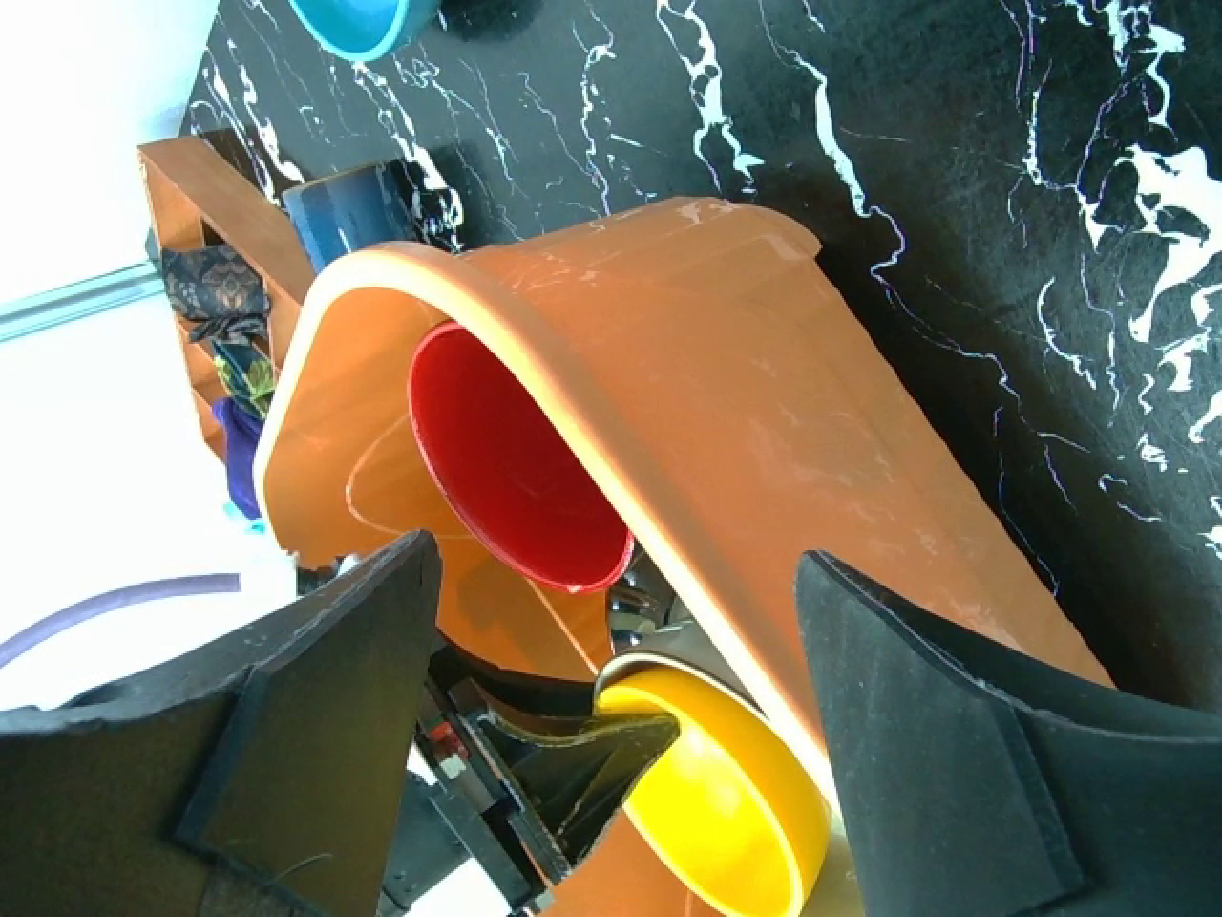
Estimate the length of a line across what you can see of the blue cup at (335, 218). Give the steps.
True span ≈ 6.4 cm
Endpoints: (297, 231), (404, 197)
Span in the image = √((404 − 297)² + (231 − 197)²) = 112 px
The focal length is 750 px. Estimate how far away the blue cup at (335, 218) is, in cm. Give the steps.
Depth = focal length × true span / span in the image = 750 × 6.4 / 112 = 42.9 cm
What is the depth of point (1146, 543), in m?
0.262
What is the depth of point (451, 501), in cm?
29.0
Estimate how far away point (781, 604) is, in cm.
17.7
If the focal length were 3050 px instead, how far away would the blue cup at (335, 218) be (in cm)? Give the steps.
Depth = focal length × true span / span in the image = 3050 × 6.4 / 112 = 174.3 cm
